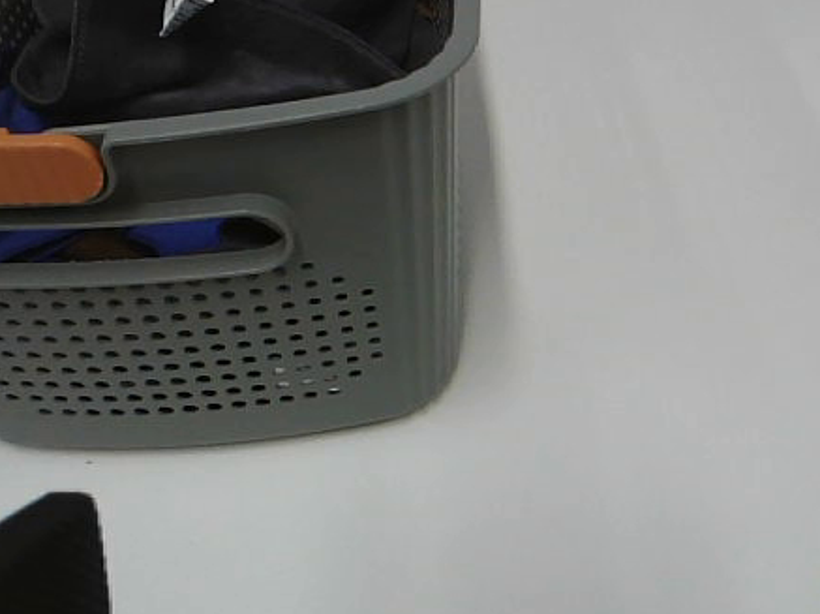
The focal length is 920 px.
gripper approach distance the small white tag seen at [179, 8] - 0.370 m
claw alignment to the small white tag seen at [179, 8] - 0.134 m to the left, 0.050 m up
